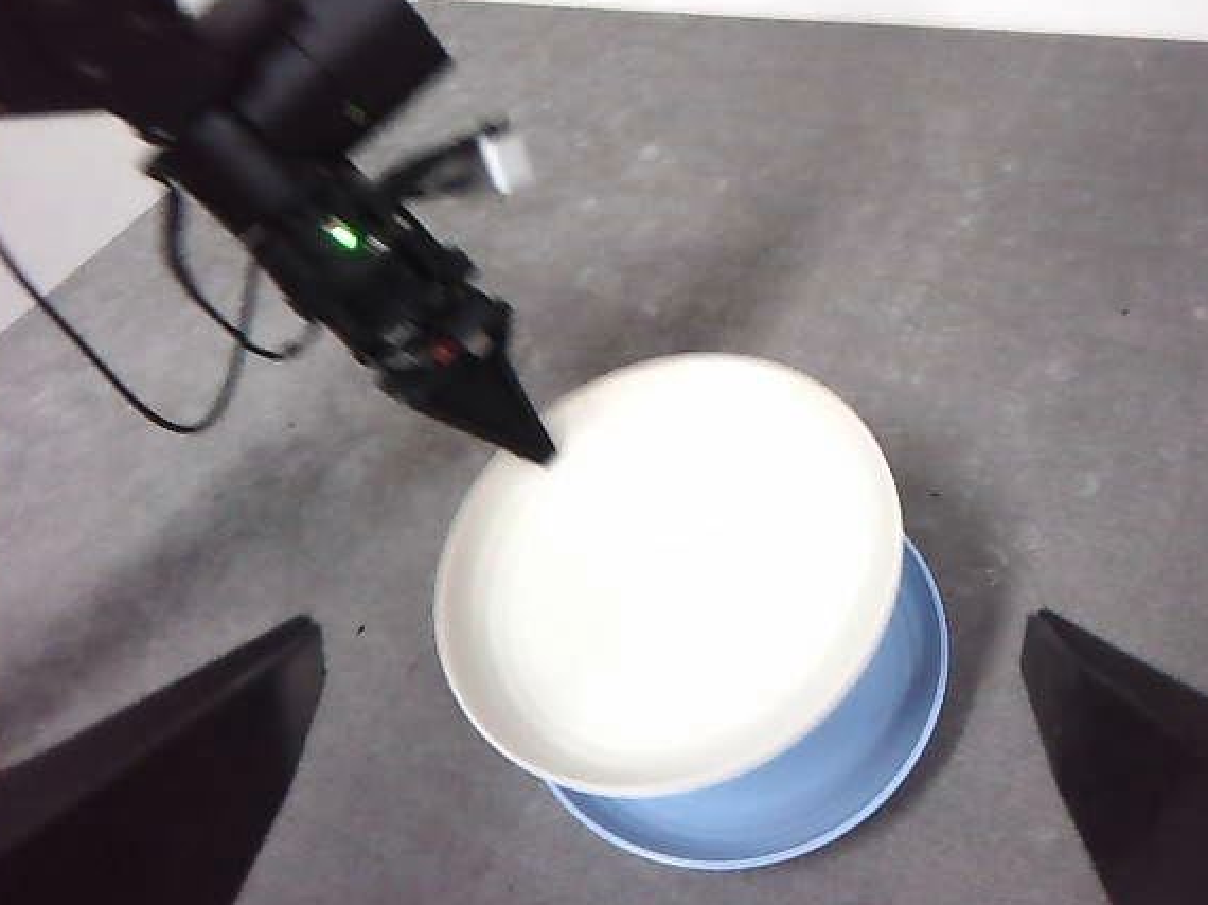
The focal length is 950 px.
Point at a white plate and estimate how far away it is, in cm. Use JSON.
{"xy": [666, 566], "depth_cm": 39.9}
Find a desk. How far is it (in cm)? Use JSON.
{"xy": [1077, 293], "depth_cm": 56.4}
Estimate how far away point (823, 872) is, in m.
0.391
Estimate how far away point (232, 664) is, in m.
0.106
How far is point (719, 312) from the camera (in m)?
0.616
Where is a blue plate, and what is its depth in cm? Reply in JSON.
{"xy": [910, 725], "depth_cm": 40.6}
